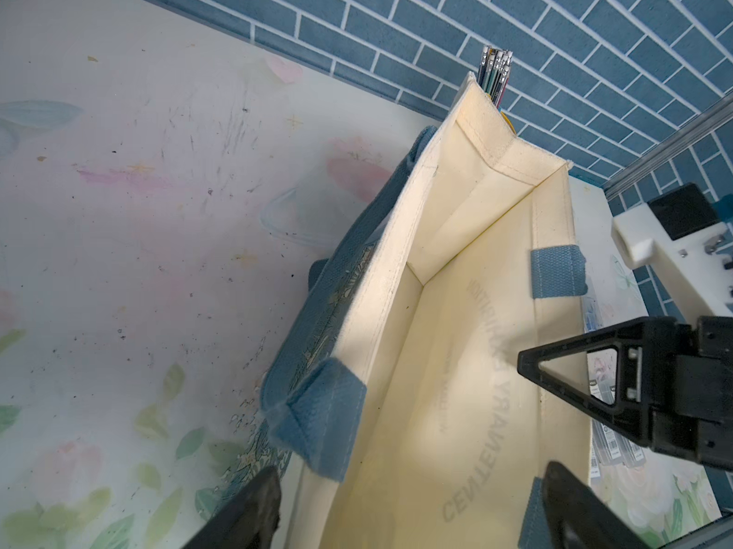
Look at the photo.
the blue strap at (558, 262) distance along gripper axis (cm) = 16.4
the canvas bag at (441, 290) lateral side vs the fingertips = right
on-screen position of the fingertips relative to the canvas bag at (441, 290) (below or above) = below
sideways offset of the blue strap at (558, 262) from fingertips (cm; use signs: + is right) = +11.5
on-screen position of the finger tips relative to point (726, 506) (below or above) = above
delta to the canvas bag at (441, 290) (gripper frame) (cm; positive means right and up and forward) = +3.4, -6.9, +25.0
